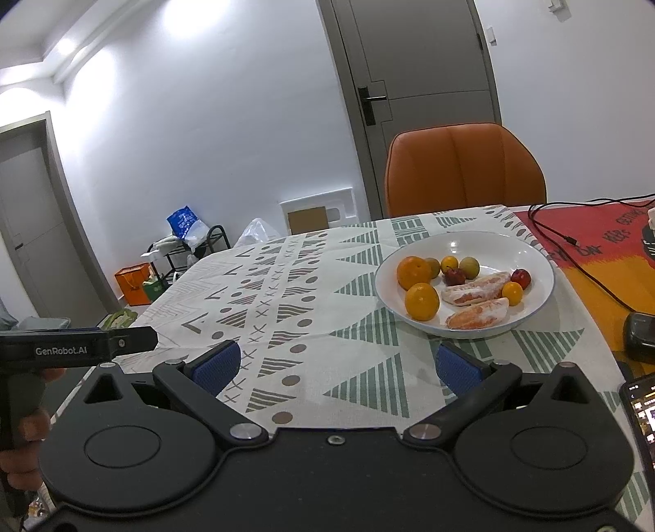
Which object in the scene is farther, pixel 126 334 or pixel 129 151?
pixel 129 151

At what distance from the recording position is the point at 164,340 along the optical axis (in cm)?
38.9

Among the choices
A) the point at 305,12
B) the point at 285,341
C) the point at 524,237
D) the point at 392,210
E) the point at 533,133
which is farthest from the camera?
the point at 305,12

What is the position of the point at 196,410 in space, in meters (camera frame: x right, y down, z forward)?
(-0.033, 0.033, 0.061)

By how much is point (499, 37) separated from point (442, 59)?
1.228 feet

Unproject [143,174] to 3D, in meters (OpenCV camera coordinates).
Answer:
(-1.437, -0.715, 1.859)

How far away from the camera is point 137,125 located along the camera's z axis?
1.684 m

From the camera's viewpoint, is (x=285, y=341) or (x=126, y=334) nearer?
(x=126, y=334)

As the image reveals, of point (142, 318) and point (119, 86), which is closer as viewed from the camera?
point (142, 318)

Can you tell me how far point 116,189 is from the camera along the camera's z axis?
6.345 feet

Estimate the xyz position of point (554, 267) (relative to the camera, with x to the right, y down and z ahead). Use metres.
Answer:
(0.259, -0.004, 0.296)

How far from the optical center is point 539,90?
908 mm

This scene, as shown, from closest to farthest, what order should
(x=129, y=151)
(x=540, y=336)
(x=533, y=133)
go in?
(x=540, y=336)
(x=533, y=133)
(x=129, y=151)

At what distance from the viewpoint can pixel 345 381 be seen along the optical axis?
267mm

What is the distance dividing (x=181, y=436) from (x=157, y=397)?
1.33 inches

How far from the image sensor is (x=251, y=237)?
1758 mm

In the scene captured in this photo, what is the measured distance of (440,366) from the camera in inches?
4.74

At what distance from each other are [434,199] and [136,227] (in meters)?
2.286

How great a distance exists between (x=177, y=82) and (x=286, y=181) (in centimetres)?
105.0

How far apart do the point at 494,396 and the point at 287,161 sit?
1837 millimetres

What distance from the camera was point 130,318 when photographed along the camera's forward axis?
2081mm

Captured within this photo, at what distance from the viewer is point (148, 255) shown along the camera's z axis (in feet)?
6.205

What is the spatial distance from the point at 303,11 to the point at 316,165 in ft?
3.208
